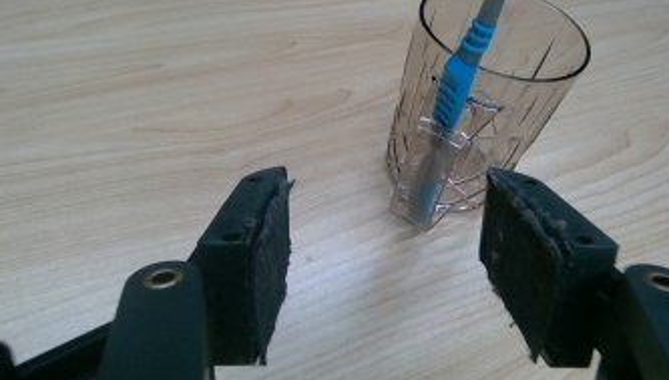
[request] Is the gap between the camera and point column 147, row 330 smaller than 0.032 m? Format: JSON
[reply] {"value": false}
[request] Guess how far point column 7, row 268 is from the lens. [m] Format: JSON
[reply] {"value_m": 0.203}
